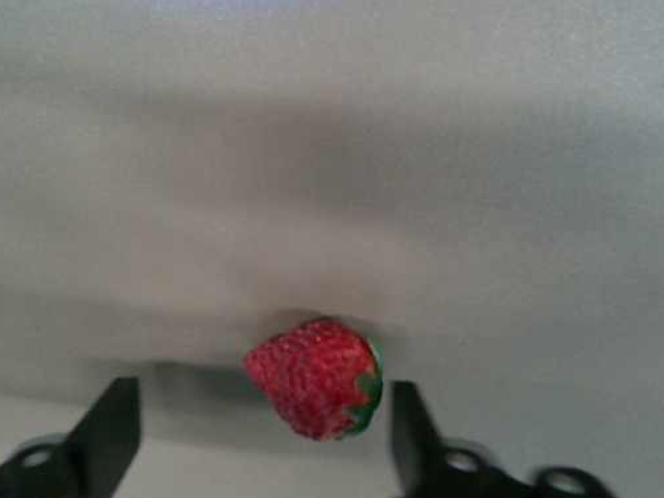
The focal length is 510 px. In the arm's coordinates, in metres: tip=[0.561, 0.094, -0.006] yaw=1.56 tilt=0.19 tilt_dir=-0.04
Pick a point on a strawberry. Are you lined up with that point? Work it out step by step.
Strawberry: pixel (313, 374)
Spot straight below the gripper: (269, 398)
Error right in the picture ≈ 0.014 m
Error up in the picture ≈ 0.025 m
Picture right, in the arm's axes = (cos(yaw), sin(yaw)) = (cos(1.56), sin(1.56)) = (0.011, 1.000)
Picture up, in the arm's axes = (-sin(yaw), cos(yaw)) = (-1.000, 0.011)
Move = error right × picture right + error up × picture up = 0.014 × (0.011, 1.000) + 0.025 × (-1.000, 0.011) = (-0.025, 0.014) m
Target = tip + move = (0.561, 0.094) + (-0.025, 0.014) = (0.536, 0.108) m
Distance to move = √((-0.025)² + 0.014²) = 0.029 m
Lined up (within 0.02 m)? 0.029 ≥ 0.02, so no
